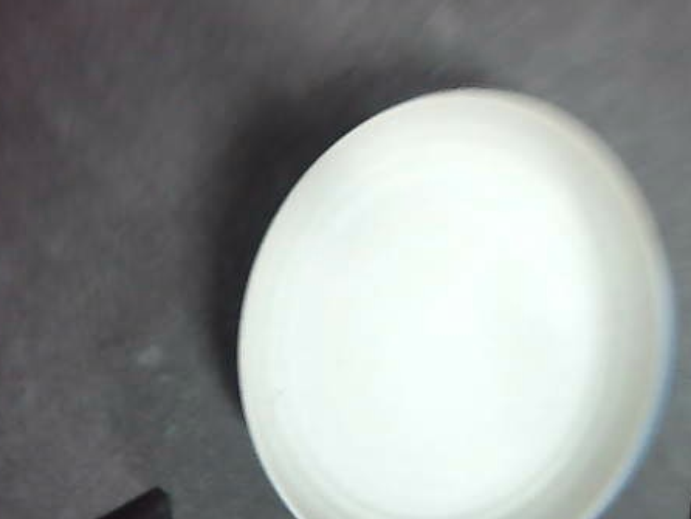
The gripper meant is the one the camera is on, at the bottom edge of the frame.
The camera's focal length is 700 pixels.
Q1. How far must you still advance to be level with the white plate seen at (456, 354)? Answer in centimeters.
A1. The white plate seen at (456, 354) is 19.3 cm ahead.

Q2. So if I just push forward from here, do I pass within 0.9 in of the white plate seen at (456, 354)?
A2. No.

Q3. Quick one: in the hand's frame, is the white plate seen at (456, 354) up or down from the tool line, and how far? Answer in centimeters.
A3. The up/down move of the end effector in its own frame that lines it up with the white plate seen at (456, 354) is 5.0 cm down.

